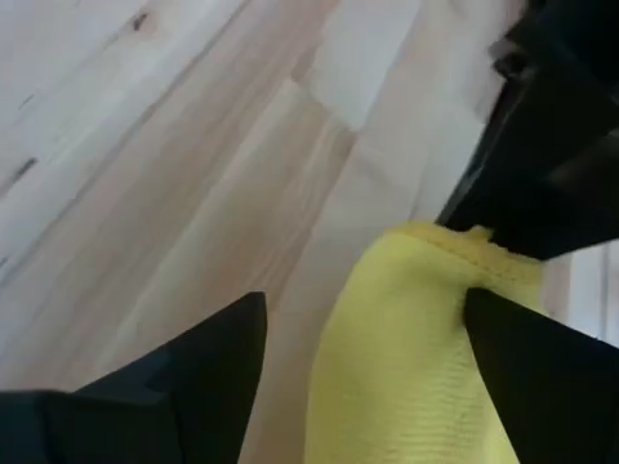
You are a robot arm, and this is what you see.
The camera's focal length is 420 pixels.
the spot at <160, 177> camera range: 147 millimeters
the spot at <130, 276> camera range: 132 millimeters
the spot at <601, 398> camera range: 59 millimeters
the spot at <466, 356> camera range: 113 millimeters
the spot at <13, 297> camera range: 117 millimeters
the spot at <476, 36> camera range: 289 millimeters
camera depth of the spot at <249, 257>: 154 millimeters
